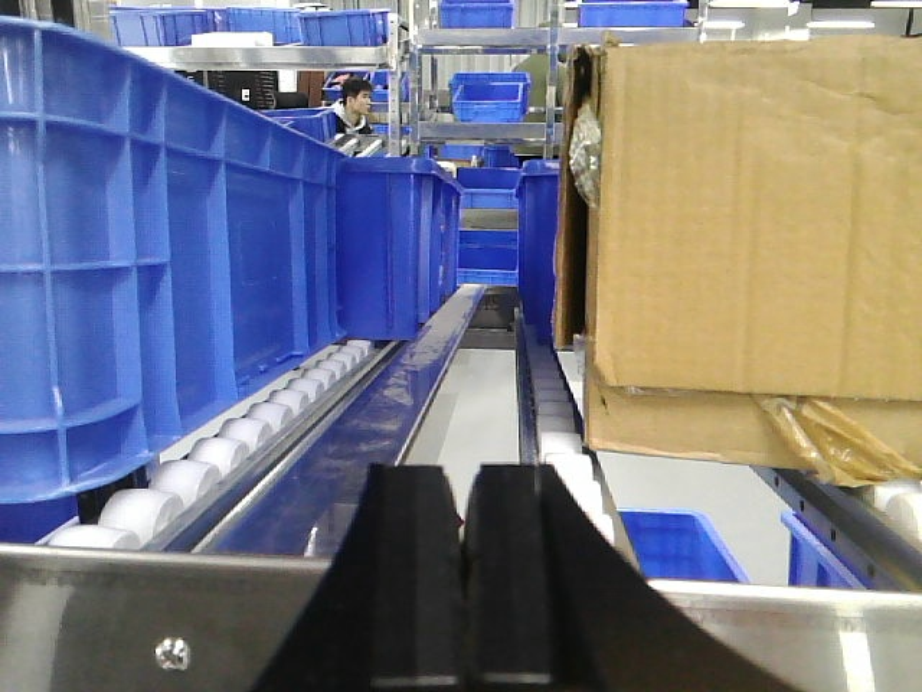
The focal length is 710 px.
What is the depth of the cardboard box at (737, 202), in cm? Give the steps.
Real size ~ 19.3 cm
Edges: (737, 42), (737, 463)
Size in the image = 463 - 42 = 421 px
Distance from the camera = focal length * real size / size in the image = 710 * 19.3 / 421 = 32.5 cm
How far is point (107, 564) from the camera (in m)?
0.190
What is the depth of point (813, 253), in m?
0.316
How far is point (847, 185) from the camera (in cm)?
31.1
